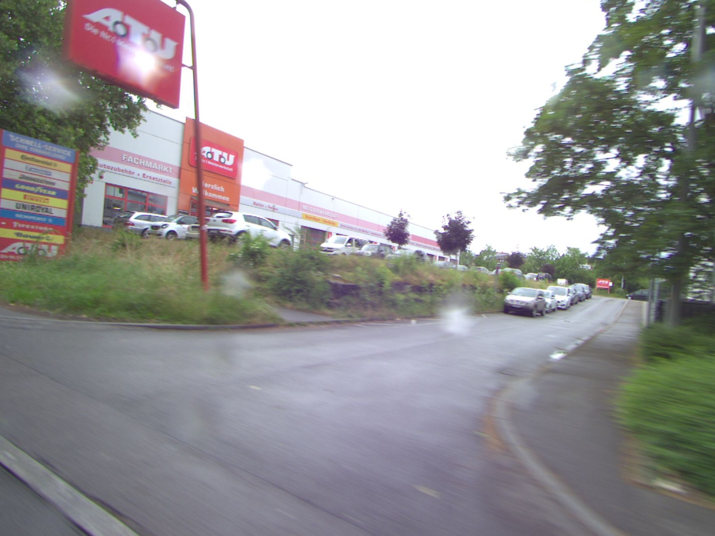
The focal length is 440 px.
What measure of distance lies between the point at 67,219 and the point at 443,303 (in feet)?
46.2

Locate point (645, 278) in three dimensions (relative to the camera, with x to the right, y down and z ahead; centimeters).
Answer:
(659, 23, 983)

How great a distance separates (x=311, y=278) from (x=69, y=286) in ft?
21.3

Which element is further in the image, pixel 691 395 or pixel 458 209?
pixel 458 209

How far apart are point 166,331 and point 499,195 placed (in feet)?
32.0

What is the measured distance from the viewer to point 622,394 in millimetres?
6284

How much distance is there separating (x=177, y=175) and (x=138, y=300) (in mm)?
23965

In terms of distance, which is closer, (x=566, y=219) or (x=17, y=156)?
(x=17, y=156)

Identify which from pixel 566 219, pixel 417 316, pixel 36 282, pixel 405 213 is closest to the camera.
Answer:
pixel 36 282

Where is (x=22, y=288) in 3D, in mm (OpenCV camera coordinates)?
(-6534, 388, 8887)

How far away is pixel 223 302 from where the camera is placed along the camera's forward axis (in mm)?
9445

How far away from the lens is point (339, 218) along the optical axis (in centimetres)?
4604

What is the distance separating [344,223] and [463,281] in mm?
24339

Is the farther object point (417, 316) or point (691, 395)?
point (417, 316)

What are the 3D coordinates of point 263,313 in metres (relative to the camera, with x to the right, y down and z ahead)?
(-2.13, 1.01, 10.17)

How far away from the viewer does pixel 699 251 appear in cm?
881

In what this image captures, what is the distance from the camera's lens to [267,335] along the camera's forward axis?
883cm

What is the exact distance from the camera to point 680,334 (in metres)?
8.65

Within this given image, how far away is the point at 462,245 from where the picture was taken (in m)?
29.9

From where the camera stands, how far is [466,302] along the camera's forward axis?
21.7 meters

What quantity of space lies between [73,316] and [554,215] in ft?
43.3

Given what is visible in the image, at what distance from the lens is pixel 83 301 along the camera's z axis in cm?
854

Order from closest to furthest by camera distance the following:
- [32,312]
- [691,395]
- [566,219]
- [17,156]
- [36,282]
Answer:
[691,395], [32,312], [36,282], [17,156], [566,219]
